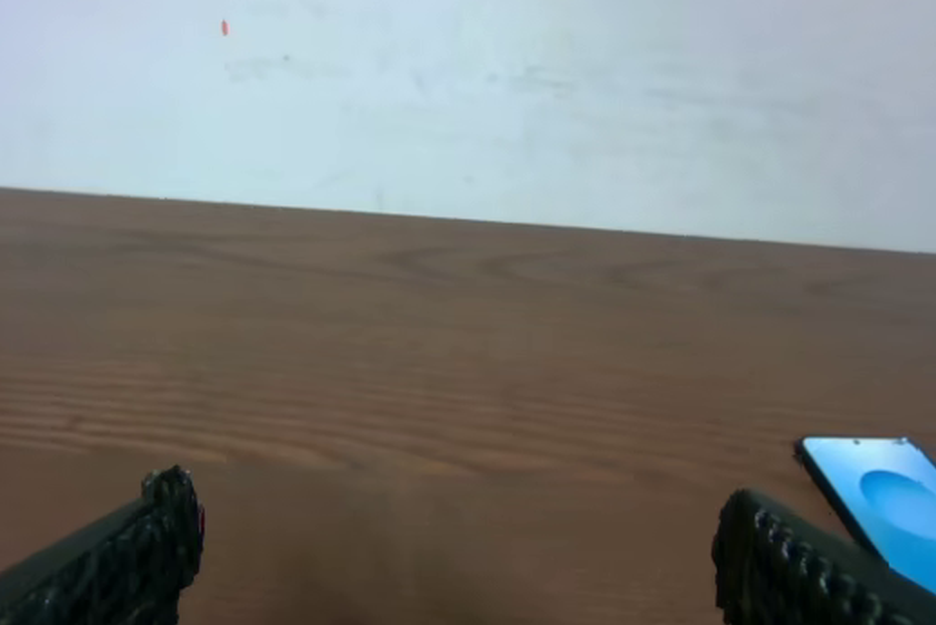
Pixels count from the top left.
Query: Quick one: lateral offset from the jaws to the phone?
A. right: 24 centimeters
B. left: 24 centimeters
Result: A.
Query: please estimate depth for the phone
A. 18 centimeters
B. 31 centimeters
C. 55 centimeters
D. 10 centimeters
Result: B.
